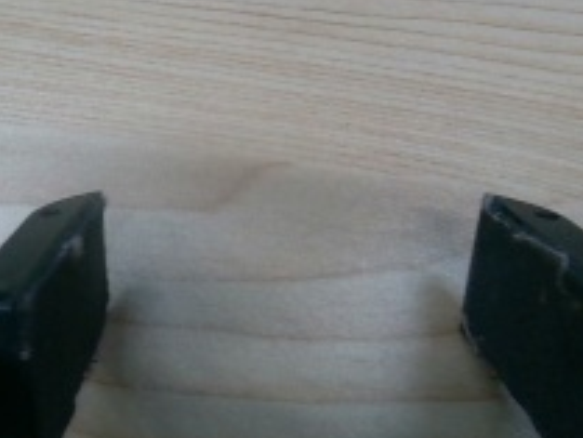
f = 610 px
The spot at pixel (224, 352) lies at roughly 102 millimeters from the camera.
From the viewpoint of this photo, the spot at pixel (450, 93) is 134 millimeters away.
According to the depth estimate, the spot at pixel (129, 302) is 105 millimeters from the camera.
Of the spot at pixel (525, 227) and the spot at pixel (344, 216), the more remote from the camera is the spot at pixel (344, 216).
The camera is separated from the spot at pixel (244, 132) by 125 millimeters.
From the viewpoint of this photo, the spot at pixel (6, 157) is 117 millimeters away.
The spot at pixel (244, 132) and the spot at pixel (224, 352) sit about 46 millimeters from each other.
